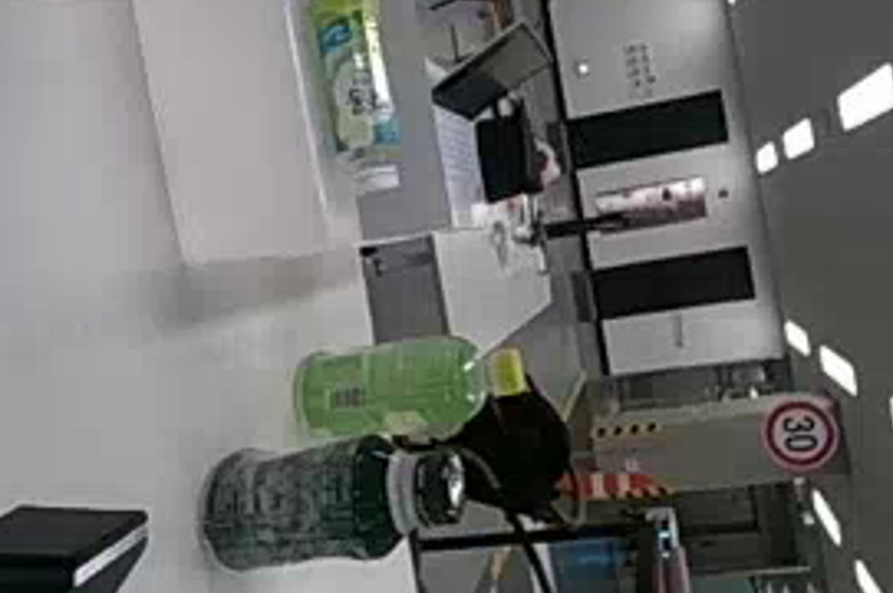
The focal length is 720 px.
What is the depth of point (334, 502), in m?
0.365
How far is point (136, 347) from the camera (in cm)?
35.2
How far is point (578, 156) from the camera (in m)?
7.948
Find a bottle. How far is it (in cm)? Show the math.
Pixel: (321, 502)
Edges: (201, 513), (464, 491)
Span in pixels = sqrt((464 - 201)**2 + (513 - 491)**2) = 264 px
Physical span ~ 14.0 cm
Depth = focal length * physical span / span in pixels = 720 * 14.0 / 264 = 38.2 cm
